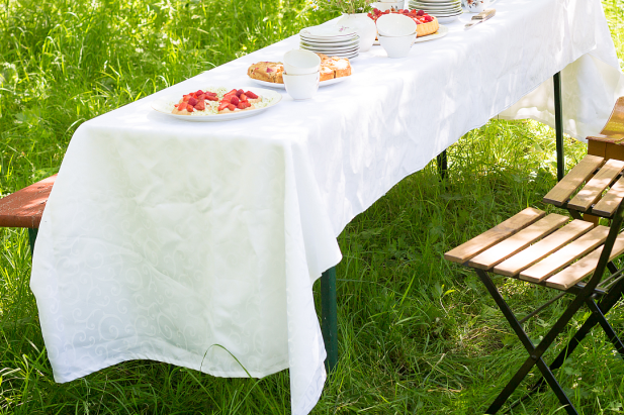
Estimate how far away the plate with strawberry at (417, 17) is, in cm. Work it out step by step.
Opposite edges: (373, 8), (441, 36)
True size: about 26.2 cm
Size in pixels = sqrt((441 - 373)^2 + (36 - 8)^2) = 74 px
Focal length: about 870 px
Distance = focal length * true size / size in pixels = 870 * 26.2 / 74 = 308.0 cm
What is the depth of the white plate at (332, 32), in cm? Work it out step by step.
Opposite edges: (299, 32), (357, 34)
True size: about 18.9 cm
Size in pixels = sqrt((357 - 299)^2 + (34 - 32)^2) = 58 px
Distance = focal length * true size / size in pixels = 870 * 18.9 / 58 = 283.5 cm
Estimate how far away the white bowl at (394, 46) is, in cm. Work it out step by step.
Opposite edges: (378, 39), (415, 38)
True size: about 12.0 cm
Size in pixels = sqrt((415 - 378)^2 + (39 - 38)^2) = 37 px
Distance = focal length * true size / size in pixels = 870 * 12.0 / 37 = 282.2 cm
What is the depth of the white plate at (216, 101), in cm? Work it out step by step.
Opposite edges: (152, 104), (275, 104)
True size: about 33.1 cm
Size in pixels = 275 - 152 = 123 px
Distance = focal length * true size / size in pixels = 870 * 33.1 / 123 = 234.1 cm
